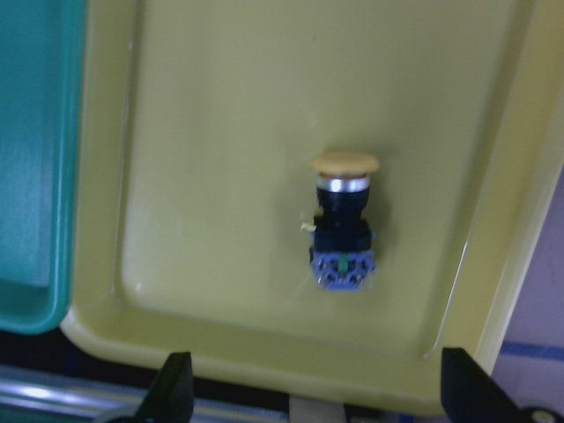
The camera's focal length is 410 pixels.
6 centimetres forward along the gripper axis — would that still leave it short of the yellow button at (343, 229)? Yes
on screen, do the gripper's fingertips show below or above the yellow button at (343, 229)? Below
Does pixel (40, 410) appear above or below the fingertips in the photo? Below
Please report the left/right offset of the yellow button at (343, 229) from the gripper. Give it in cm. right by 2.1
